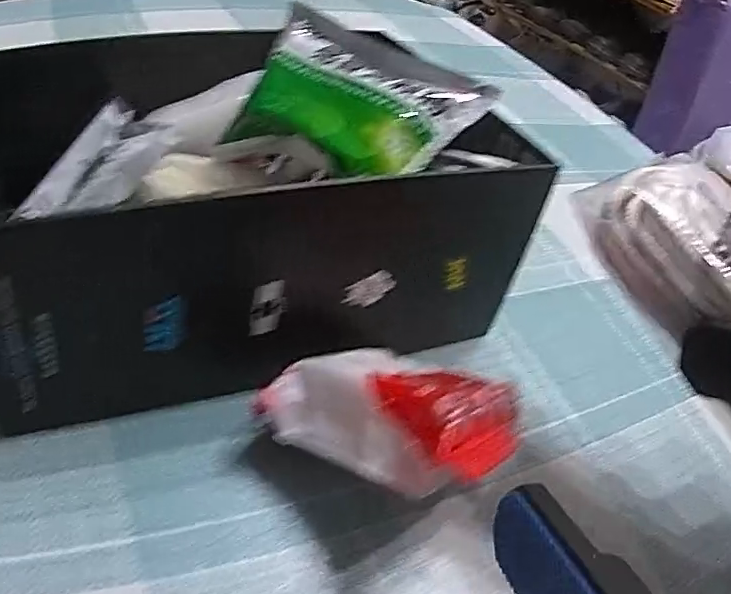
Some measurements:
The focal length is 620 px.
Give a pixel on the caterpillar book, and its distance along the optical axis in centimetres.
no caterpillar book in view

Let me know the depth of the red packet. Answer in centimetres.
14.4

